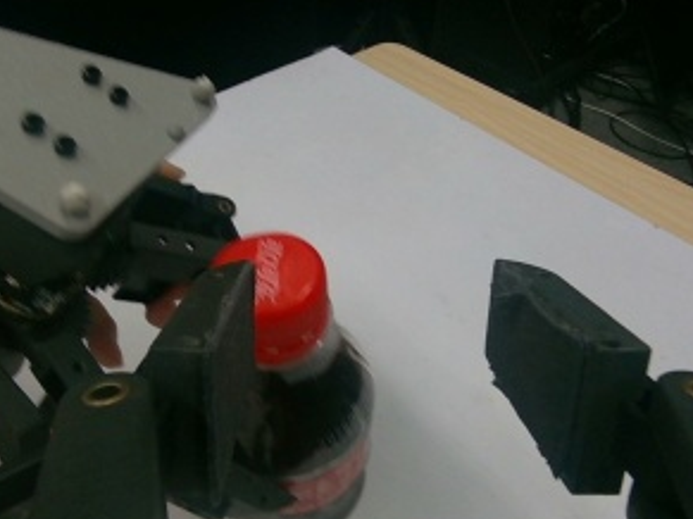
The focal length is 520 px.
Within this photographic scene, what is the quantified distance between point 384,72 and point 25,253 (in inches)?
21.53

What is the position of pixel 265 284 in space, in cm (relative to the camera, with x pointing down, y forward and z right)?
(0.6, 12.7, -2.0)

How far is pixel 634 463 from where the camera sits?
0.071 m

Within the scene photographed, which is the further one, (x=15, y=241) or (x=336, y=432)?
(x=336, y=432)

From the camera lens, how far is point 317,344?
0.450 ft

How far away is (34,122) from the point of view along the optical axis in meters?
0.100

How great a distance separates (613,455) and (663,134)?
1.851 metres

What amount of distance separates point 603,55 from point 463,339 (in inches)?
70.87

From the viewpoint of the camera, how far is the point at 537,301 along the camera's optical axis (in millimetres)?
84

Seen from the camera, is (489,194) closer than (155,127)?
No

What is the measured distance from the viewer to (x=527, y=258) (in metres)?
0.389

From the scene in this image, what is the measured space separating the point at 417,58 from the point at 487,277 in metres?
0.366

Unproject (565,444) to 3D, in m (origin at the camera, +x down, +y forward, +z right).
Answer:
(0.027, 0.076, 0.032)

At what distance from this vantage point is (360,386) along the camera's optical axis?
6.46 inches

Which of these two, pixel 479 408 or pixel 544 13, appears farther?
pixel 544 13

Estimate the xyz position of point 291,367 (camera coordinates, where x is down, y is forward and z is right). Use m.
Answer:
(0.029, 0.136, -0.015)

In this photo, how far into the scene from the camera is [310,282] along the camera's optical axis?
0.129 meters

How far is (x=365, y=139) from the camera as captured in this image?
493 mm

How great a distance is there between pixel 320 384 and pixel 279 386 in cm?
1.3

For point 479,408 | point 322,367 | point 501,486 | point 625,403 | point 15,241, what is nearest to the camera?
point 625,403

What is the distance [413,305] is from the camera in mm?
359

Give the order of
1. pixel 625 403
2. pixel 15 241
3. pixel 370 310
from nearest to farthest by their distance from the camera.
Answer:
pixel 625 403, pixel 15 241, pixel 370 310

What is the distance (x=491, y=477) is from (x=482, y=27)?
1.539m
